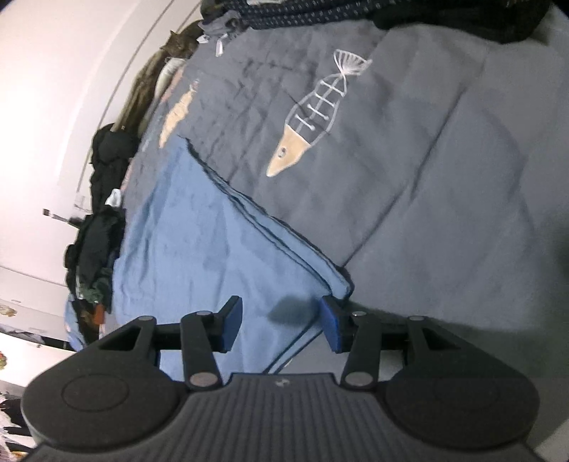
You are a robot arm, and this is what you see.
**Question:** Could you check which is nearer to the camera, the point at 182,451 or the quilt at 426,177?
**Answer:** the point at 182,451

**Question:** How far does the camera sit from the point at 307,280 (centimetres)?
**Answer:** I'd say 16.8 centimetres.

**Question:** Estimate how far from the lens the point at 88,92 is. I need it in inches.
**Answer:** It's about 45.0 inches away.

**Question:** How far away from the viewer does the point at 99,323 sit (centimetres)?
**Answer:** 84.4 centimetres from the camera.

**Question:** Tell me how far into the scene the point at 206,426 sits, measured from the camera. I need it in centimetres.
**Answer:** The depth is 4.0 centimetres.

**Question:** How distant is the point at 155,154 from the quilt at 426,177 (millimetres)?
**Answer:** Best guess: 809 millimetres.

